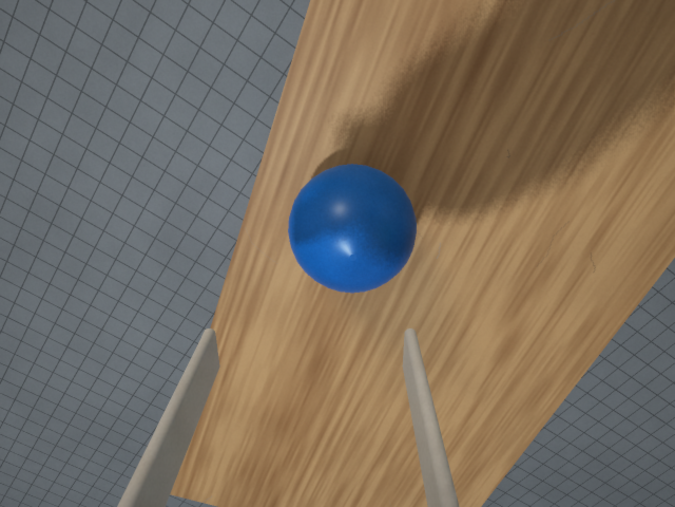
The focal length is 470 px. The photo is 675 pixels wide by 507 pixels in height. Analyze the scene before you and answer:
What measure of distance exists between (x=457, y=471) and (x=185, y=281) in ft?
0.720

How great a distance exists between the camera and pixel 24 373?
0.289 meters

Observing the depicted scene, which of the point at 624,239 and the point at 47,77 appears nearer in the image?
the point at 47,77

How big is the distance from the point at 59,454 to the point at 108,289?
5.64 inches

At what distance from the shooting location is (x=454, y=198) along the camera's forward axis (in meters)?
0.234

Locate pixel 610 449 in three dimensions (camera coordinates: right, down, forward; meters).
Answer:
(0.179, 0.128, 0.310)

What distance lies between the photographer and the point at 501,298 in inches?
10.19

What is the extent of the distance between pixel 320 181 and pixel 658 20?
15.7 centimetres

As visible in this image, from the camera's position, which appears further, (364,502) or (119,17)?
(364,502)

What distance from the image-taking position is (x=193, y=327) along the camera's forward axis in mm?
272

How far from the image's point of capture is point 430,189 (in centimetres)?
23.2

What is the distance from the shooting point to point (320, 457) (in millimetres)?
316

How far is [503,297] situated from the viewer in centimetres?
25.8

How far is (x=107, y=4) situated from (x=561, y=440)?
0.349 metres

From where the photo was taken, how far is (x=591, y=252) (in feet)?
0.806

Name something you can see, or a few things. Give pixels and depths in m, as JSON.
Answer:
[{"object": "ball", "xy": [352, 228], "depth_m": 0.182}]

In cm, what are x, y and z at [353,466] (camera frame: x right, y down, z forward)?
(1.1, 14.3, 31.9)

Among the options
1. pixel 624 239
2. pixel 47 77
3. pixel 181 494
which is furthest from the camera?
pixel 181 494
